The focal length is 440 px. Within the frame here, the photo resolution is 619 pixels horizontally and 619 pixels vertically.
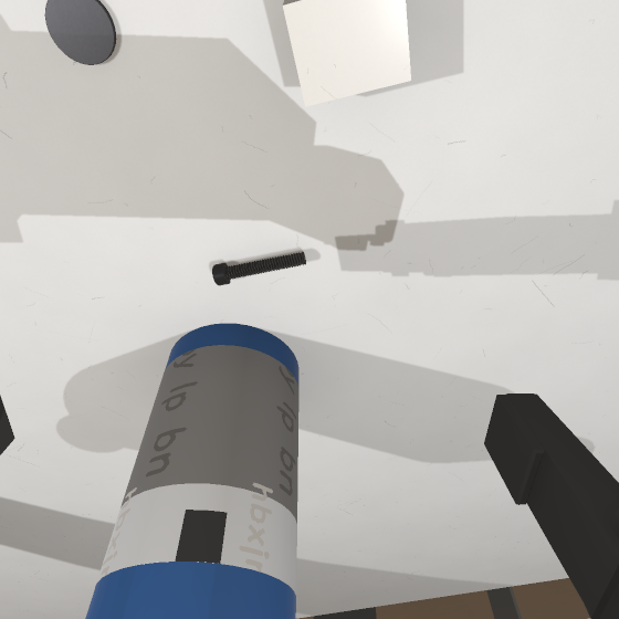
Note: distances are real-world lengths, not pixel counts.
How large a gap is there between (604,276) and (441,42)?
129 mm

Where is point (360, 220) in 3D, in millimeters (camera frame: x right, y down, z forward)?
(21, -36, 176)

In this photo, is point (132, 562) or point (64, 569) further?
point (64, 569)

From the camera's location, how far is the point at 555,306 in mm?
207

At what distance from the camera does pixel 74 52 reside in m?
0.135

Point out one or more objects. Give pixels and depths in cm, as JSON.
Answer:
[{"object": "bottle", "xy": [211, 488], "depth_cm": 15.0}, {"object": "bolt", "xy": [254, 266], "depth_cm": 18.3}, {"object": "coin", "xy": [81, 30], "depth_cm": 13.1}, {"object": "block", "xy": [347, 45], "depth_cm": 11.7}]

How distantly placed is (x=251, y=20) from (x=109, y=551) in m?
0.176

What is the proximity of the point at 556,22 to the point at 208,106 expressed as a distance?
11.2 cm

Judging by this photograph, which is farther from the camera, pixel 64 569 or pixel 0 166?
pixel 64 569

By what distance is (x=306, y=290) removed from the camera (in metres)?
0.200

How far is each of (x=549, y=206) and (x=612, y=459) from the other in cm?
22.1

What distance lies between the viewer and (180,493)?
5.83 inches

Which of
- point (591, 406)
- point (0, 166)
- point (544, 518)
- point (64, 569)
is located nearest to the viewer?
point (544, 518)

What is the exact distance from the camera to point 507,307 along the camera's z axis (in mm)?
208

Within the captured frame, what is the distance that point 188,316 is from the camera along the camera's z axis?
0.210 m

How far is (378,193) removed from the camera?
16.9 centimetres

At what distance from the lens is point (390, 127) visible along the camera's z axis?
0.153m

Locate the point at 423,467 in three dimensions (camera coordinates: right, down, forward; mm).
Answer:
(79, 109, 303)
